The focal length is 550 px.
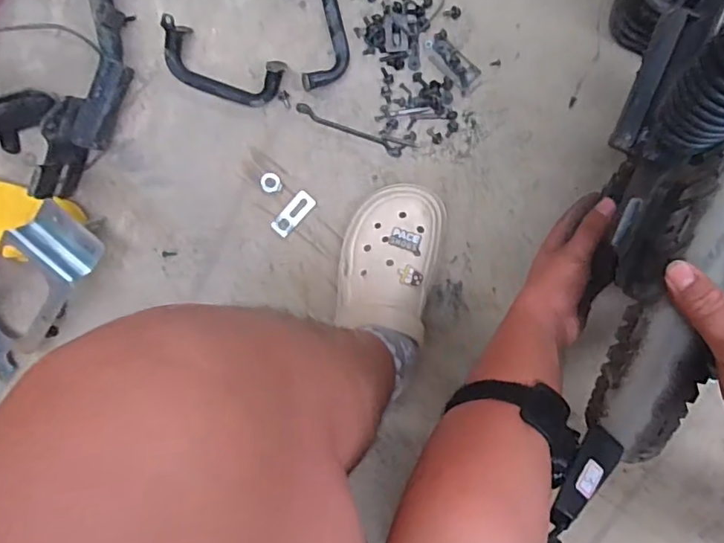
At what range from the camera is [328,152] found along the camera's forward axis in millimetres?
696

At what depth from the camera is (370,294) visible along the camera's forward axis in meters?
0.634

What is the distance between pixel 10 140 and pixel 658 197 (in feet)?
2.532

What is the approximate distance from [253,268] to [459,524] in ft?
1.625

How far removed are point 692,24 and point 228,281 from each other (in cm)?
59.9

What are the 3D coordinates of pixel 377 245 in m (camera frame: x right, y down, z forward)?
(0.023, -0.031, 0.641)

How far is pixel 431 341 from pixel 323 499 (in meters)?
0.459

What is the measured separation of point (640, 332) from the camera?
0.334m

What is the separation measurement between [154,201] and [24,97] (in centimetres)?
19.3

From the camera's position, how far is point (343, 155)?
2.269 feet

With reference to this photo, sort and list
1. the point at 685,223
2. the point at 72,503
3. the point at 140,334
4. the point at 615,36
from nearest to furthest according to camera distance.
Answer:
1. the point at 72,503
2. the point at 140,334
3. the point at 685,223
4. the point at 615,36

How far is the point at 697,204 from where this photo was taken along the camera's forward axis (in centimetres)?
30.7

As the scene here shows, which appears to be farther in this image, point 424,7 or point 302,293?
point 302,293

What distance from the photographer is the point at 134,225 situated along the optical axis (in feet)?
2.497

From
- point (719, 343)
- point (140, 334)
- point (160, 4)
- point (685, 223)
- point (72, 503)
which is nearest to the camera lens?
point (72, 503)

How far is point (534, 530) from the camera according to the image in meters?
0.335

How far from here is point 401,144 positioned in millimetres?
676

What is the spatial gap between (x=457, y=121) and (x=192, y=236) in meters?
0.369

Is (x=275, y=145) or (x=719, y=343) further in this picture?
(x=275, y=145)

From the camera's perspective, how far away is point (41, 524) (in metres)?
0.208

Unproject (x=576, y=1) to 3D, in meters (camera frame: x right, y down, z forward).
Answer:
(0.263, -0.333, 0.611)

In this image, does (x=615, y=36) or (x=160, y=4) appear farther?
(x=160, y=4)

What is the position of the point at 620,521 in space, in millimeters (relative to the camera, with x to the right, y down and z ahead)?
(338, 324, 689)
